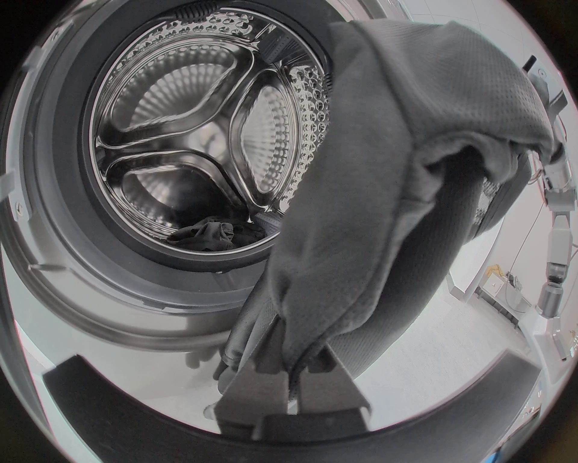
Operator: I'd like the distance from the camera to point (215, 332). Use inches.
Robot: 6.7 inches
Operator: How far away does point (282, 93) sit from the point where this was shot in inches?
Robot: 13.2 inches
Operator: Please give distance of point (156, 285) from point (216, 153). Use inches.
Robot: 11.9 inches
Operator: camera to point (278, 106) distance pls
Use inches.
Robot: 13.8 inches
Operator: What's the z-distance of point (156, 285) from the camera in inches?
Robot: 3.9 inches
